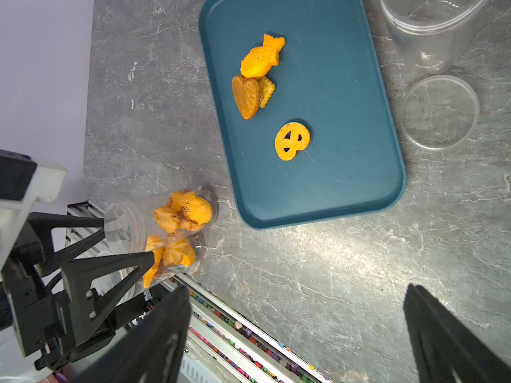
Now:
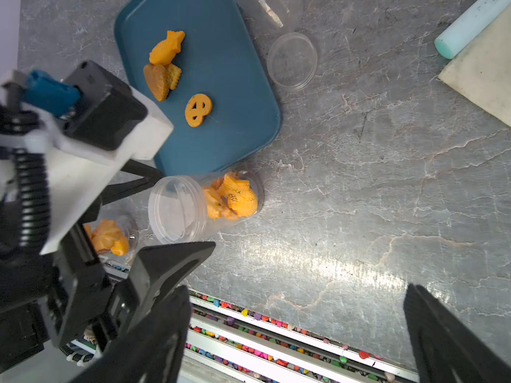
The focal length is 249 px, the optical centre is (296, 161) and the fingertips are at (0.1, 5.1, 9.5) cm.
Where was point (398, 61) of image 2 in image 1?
out of view
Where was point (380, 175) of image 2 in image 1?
out of view
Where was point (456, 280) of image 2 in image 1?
out of view
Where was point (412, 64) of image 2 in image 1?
out of view
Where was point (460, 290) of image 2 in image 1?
out of view
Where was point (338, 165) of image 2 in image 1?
[475, 262]
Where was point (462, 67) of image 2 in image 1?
out of view
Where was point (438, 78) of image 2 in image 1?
out of view
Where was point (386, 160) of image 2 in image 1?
out of view
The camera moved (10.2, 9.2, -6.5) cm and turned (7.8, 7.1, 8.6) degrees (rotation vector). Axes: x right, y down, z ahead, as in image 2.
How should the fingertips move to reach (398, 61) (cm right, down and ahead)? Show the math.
In image 1: out of view, so can't triangulate
Depth by eye: about 28.2 cm
Right of the camera: about 11.5 cm
Down from the camera: about -10.5 cm
From the fingertips = (right, down, depth) - fingertips = (11.5, -10.5, 28.2) - (0.1, 5.1, 9.5) = (11.4, -15.6, 18.7) cm
If I closed now, would that point be between the fingertips? no
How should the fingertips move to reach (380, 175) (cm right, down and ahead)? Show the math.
In image 1: out of view, so can't triangulate
Depth by eye: about 28.8 cm
Right of the camera = (x - centre x) * depth / focal length = (380 - 296) * 28.8 / 249 = 9.7 cm
Down from the camera = (y - centre y) * depth / focal length = (175 - 161) * 28.8 / 249 = 1.6 cm
From the fingertips = (right, down, depth) - fingertips = (9.7, 1.6, 28.8) - (0.1, 5.1, 9.5) = (9.6, -3.5, 19.3) cm
If I closed now, would that point be between the fingertips? no
